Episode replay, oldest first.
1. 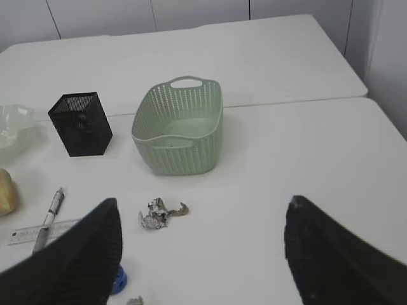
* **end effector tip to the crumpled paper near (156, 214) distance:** 37.2 cm.
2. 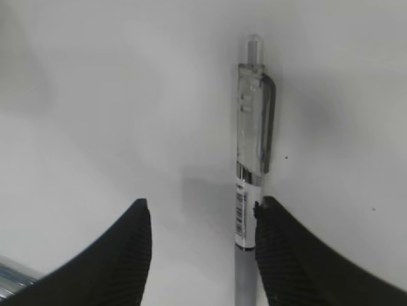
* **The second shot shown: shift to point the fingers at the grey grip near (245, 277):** 2.1 cm right / 5.0 cm down.
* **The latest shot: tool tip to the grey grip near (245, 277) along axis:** 1.1 cm.
